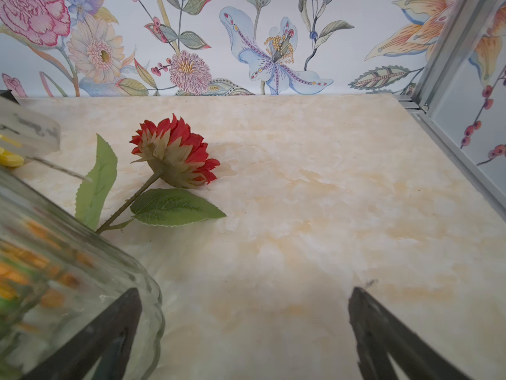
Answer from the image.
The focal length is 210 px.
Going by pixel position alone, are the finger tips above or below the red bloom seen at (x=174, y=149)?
The finger tips appear below the red bloom seen at (x=174, y=149) in the photo.
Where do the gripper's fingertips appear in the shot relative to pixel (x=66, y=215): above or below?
The gripper's fingertips appear below pixel (x=66, y=215) in the shot.
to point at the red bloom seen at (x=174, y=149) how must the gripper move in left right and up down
Jog 2.8 inches left and 0.8 inches up.
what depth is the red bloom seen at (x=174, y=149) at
About 8.4 inches from the camera.
